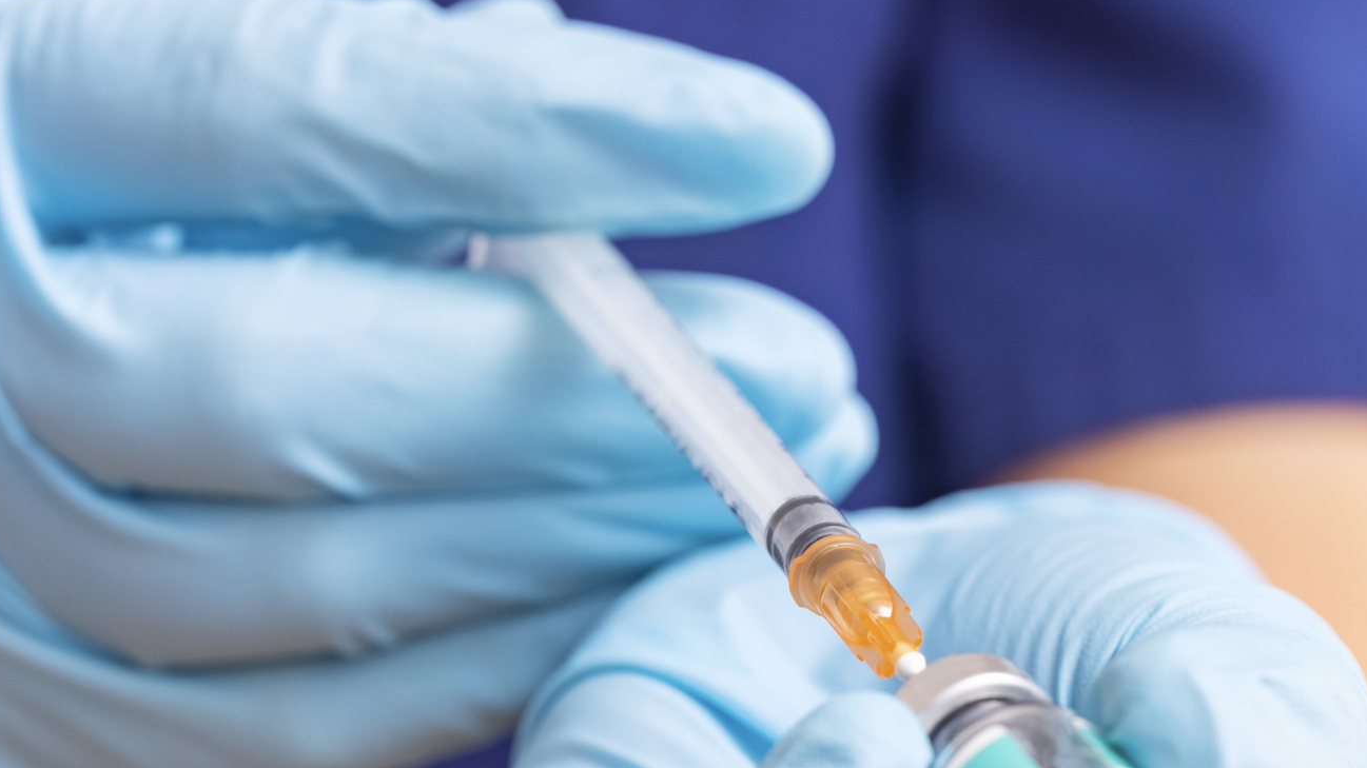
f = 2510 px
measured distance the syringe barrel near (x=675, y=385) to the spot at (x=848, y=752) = 2.9 inches
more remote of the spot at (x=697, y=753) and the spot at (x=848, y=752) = The spot at (x=697, y=753)
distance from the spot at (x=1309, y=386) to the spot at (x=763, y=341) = 3.5 inches
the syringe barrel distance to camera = 10.3 inches
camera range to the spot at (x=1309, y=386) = 12.8 inches
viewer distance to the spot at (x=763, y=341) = 10.9 inches
